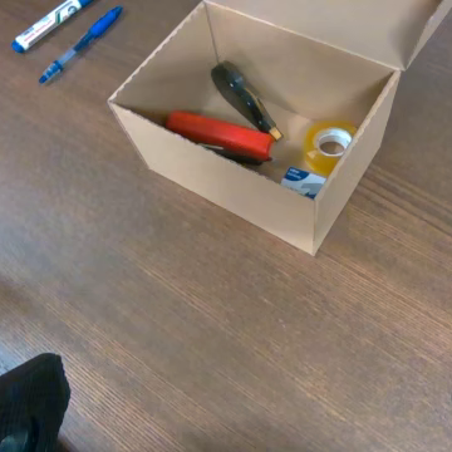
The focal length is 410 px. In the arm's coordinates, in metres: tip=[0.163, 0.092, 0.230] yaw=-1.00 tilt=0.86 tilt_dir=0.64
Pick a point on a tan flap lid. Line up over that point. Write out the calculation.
Tan flap lid: pixel (382, 29)
Spot straight below the gripper: (288, 401)
Gap right in the image ≈ 0.086 m
Gap up in the image ≈ 0.285 m
Image right, in the arm's axes = (cos(yaw), sin(yaw)) = (cos(-1.00), sin(-1.00)) = (0.540, -0.841)
Image up, in the arm's axes = (-sin(yaw), cos(yaw)) = (0.841, 0.540)
Move = gap right · image right + gap up · image up = 0.086 · (0.540, -0.841) + 0.285 · (0.841, 0.540) = (0.286, 0.082) m
Target = tip + move = (0.163, 0.092) + (0.286, 0.082) = (0.449, 0.174) m
Distance to move = √(0.286² + 0.082²) = 0.298 m
Lined up to begin with (within 0.02 m)? 0.298 ≥ 0.02, so no
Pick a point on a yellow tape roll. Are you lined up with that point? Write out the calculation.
Yellow tape roll: pixel (329, 137)
Spot straight below the gripper: (288, 401)
Gap right in the image ≈ 0.044 m
Gap up in the image ≈ 0.238 m
Image right, in the arm's axes = (cos(yaw), sin(yaw)) = (cos(-1.00), sin(-1.00)) = (0.540, -0.841)
Image up, in the arm's axes = (-sin(yaw), cos(yaw)) = (0.841, 0.540)
Move = gap right · image right + gap up · image up = 0.044 · (0.540, -0.841) + 0.238 · (0.841, 0.540) = (0.224, 0.092) m
Target = tip + move = (0.163, 0.092) + (0.224, 0.092) = (0.387, 0.184) m
Distance to move = √(0.224² + 0.092²) = 0.242 m
Lined up (within 0.02 m)? 0.242 ≥ 0.02, so no
